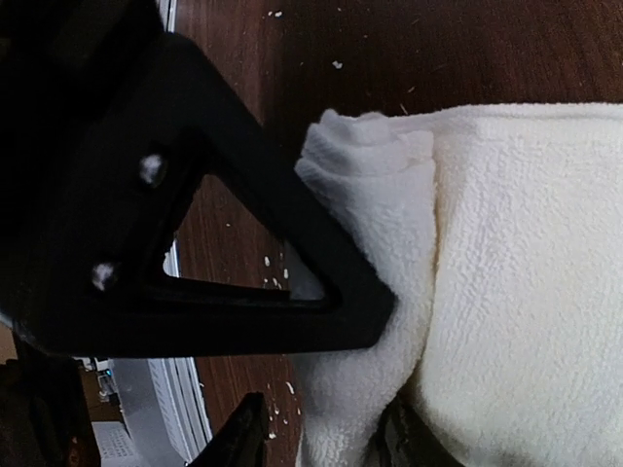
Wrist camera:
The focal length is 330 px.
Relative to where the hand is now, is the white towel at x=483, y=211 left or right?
right
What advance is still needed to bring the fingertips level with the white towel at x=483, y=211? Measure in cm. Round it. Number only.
1
